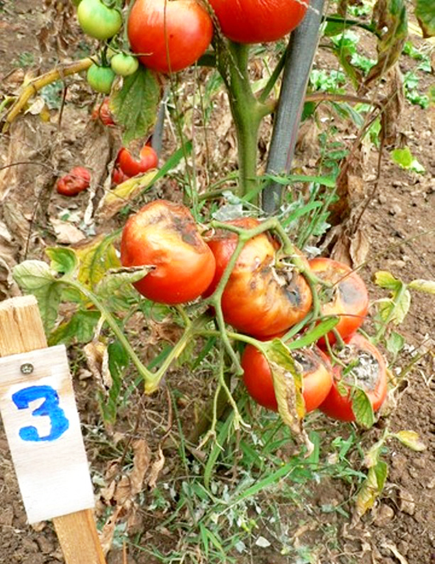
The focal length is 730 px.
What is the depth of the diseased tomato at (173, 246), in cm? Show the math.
Opposite edges: (168, 200), (168, 305)
Actual size ~ 12.5 cm
Apparent size = 305 - 200 = 105 px
Depth = focal length * actual size / apparent size = 730 * 12.5 / 105 = 86.9 cm
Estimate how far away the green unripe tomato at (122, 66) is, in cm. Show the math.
Opposite edges: (110, 64), (138, 64)
Actual size ~ 3.4 cm
Apparent size = 138 - 110 = 28 px
Depth = focal length * actual size / apparent size = 730 * 3.4 / 28 = 88.6 cm
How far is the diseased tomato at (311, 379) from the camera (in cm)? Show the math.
Opposite edges: (243, 378), (333, 378)
Actual size ~ 12.2 cm
Apparent size = 333 - 243 = 90 px
Depth = focal length * actual size / apparent size = 730 * 12.2 / 90 = 99.0 cm
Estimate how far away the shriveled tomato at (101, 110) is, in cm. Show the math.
Opposite edges: (106, 97), (106, 126)
Actual size ~ 4.4 cm
Apparent size = 126 - 97 = 29 px
Depth = focal length * actual size / apparent size = 730 * 4.4 / 29 = 110.8 cm
